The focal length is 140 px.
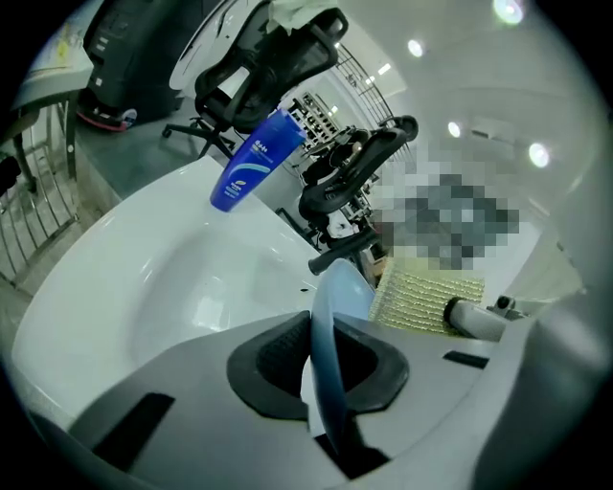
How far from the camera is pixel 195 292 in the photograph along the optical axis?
0.692 ft

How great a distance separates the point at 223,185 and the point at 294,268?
0.219m

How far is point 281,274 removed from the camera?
12.00 inches

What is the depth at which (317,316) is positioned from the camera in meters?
0.098

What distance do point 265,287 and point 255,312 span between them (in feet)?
0.212

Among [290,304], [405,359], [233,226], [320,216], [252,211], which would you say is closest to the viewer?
[405,359]

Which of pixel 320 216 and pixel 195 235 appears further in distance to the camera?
pixel 320 216

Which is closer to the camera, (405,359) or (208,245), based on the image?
(405,359)

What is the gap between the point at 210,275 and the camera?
0.241 metres

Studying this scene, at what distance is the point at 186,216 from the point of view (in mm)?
166

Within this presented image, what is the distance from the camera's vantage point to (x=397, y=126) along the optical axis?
0.593m

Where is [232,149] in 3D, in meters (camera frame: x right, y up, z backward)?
(-0.731, 0.895, -1.131)

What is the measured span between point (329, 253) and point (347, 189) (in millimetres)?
503

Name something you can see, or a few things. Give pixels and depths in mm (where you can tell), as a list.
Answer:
- plate (325, 364): 79 mm
- scrubber (427, 298)

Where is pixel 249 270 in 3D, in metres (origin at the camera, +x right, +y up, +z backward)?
(-0.119, -0.052, -0.271)

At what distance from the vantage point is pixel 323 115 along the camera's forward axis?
151.62 inches

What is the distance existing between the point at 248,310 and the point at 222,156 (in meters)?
1.289

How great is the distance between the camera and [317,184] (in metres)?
0.845
